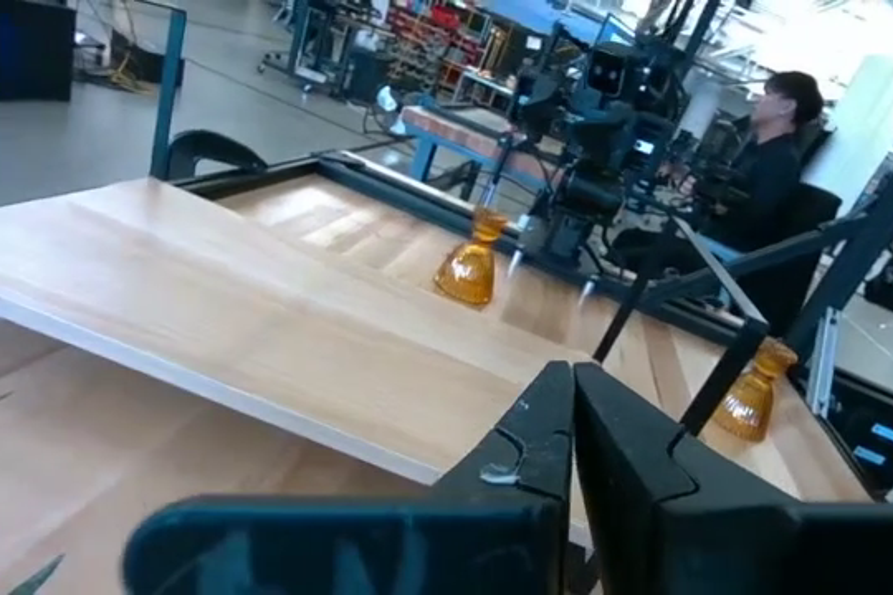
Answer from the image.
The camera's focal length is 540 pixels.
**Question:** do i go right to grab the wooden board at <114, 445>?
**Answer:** No.

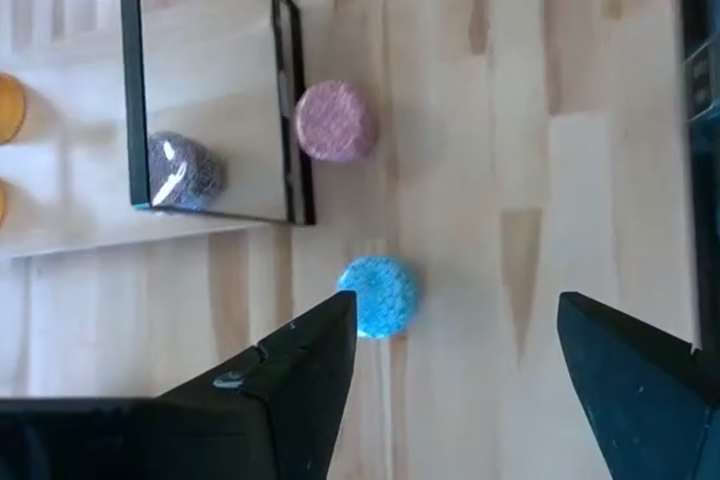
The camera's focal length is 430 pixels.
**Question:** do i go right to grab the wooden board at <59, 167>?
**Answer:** No.

